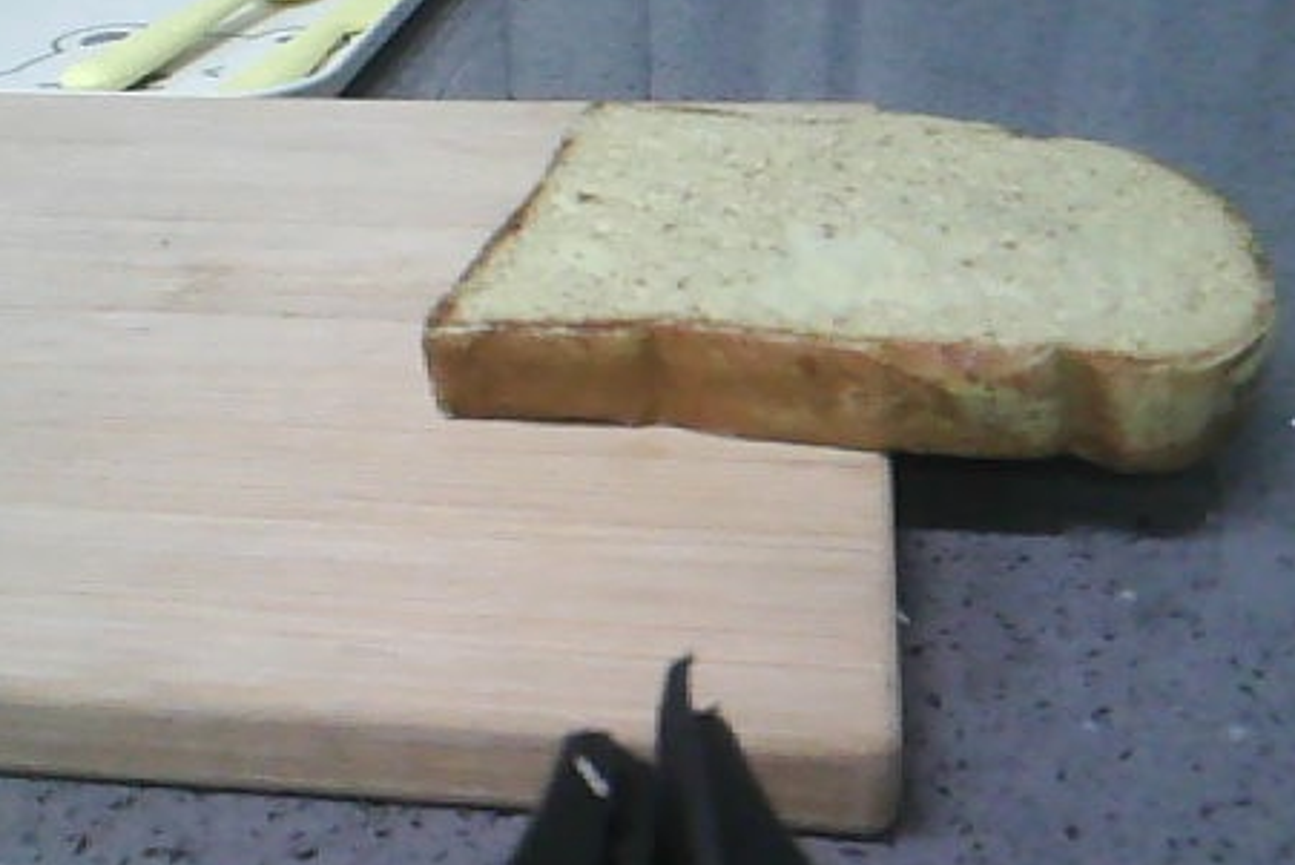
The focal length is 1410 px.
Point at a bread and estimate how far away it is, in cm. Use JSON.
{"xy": [862, 280], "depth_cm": 25.3}
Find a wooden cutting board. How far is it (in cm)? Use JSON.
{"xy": [147, 421], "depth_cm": 25.2}
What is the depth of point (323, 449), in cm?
24.3
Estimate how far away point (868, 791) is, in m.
0.183
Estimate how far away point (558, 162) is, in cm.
30.4
